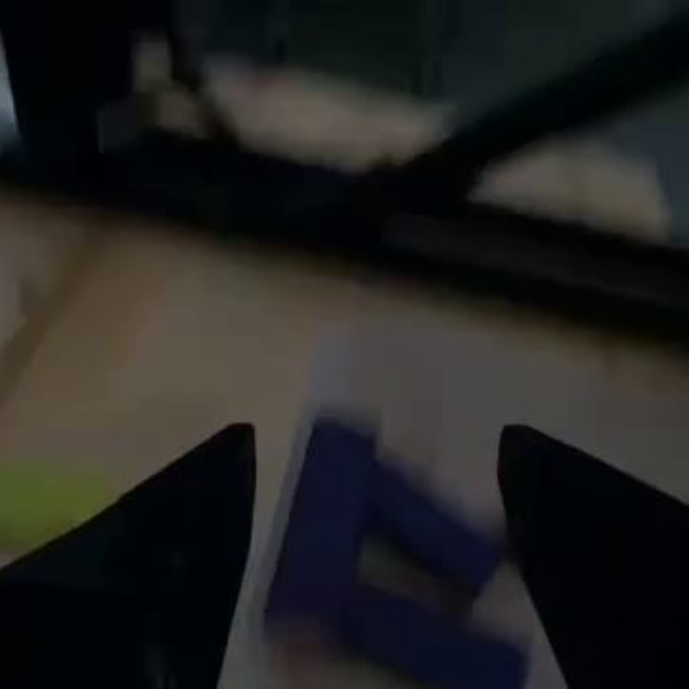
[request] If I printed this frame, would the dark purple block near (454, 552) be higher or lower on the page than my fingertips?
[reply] lower
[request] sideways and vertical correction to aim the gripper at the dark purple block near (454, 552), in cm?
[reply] right: 2.9 / down: 6.6
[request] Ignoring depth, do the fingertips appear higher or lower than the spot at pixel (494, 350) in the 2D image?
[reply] lower
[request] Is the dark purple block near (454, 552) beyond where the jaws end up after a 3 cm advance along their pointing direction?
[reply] yes
